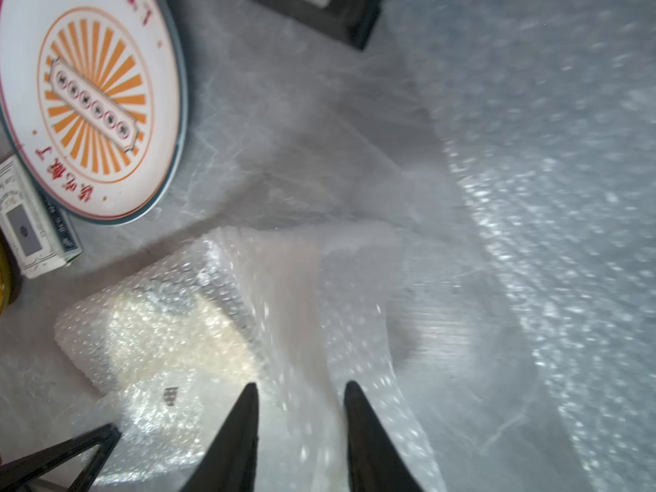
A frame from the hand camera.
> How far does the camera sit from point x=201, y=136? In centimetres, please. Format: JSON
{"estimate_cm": 18.9}
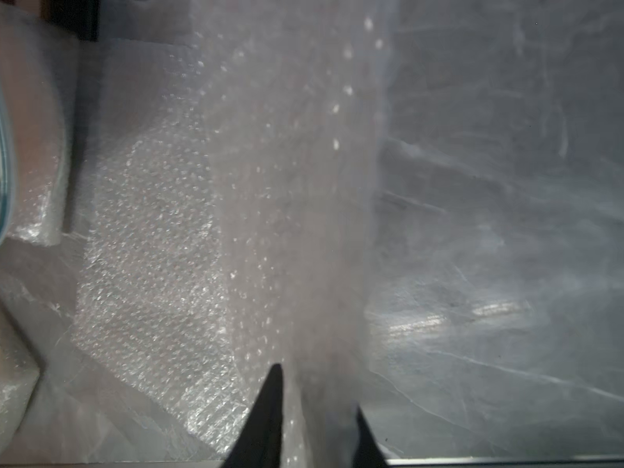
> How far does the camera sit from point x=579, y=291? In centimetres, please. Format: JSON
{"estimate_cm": 16.3}
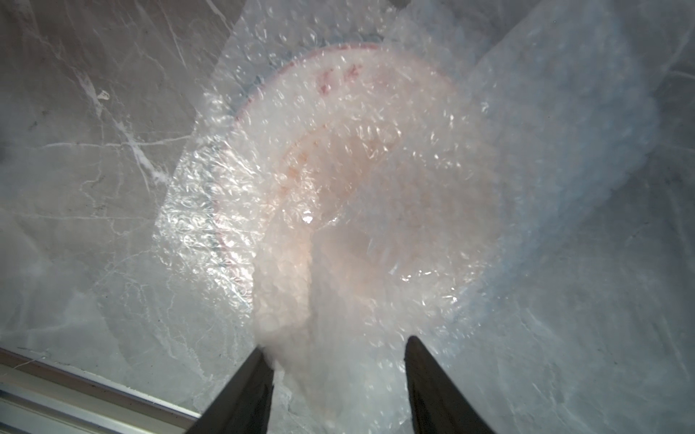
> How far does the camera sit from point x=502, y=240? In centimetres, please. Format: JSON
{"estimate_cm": 16.6}
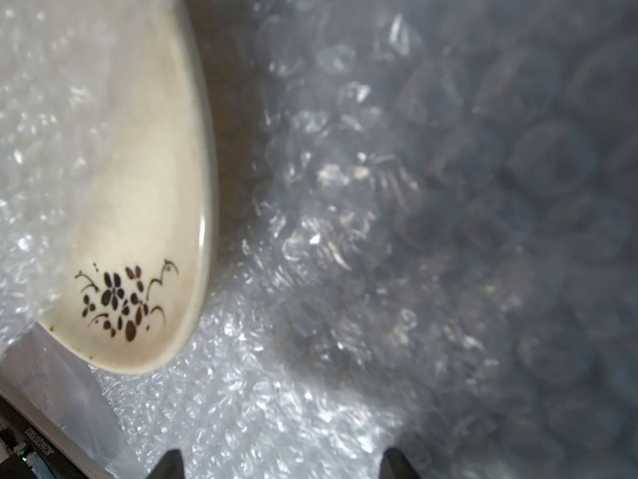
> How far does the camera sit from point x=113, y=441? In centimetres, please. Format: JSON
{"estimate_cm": 22.2}
